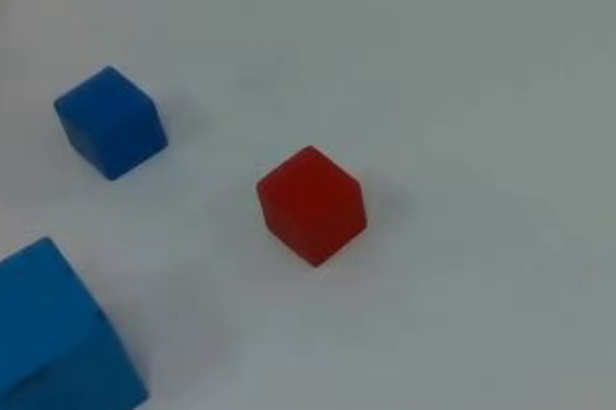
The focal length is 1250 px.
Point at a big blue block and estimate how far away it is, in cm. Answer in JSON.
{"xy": [33, 355], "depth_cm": 40.6}
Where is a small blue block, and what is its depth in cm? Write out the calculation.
Pixel: (109, 121)
Edge pixels: (84, 80), (139, 163)
Size in pixels = sqrt((139 - 84)^2 + (163 - 80)^2) = 100 px
Real size: about 4.0 cm
Distance from the camera = focal length * real size / size in pixels = 1250 * 4.0 / 100 = 50.0 cm
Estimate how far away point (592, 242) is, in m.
0.482
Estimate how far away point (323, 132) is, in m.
0.529
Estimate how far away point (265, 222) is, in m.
0.499
